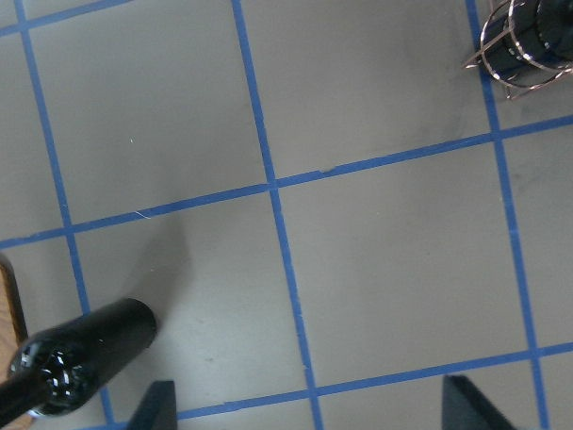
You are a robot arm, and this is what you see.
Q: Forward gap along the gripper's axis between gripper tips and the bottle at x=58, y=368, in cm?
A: Approx. 16.8cm.
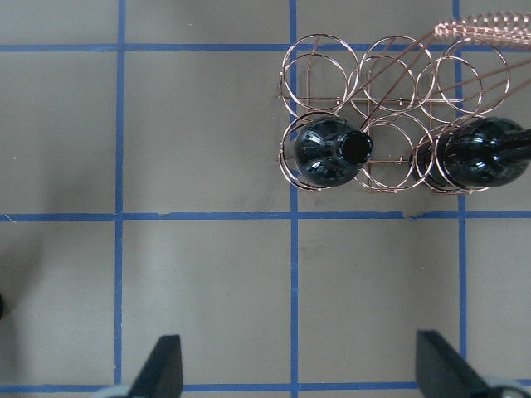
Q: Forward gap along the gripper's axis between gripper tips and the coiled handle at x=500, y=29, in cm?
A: Approx. 8.2cm.
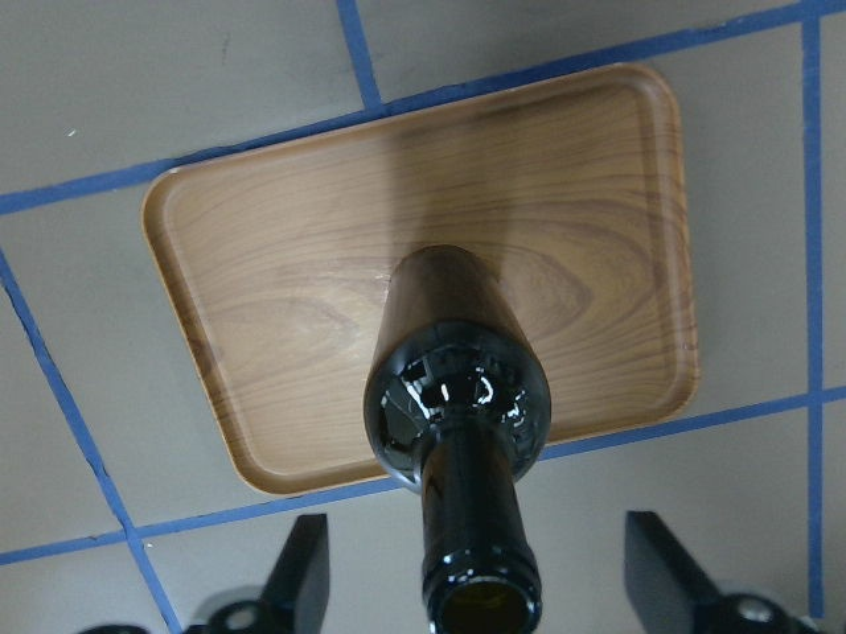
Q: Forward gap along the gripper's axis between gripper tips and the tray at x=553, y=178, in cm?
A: Approx. 21.2cm.
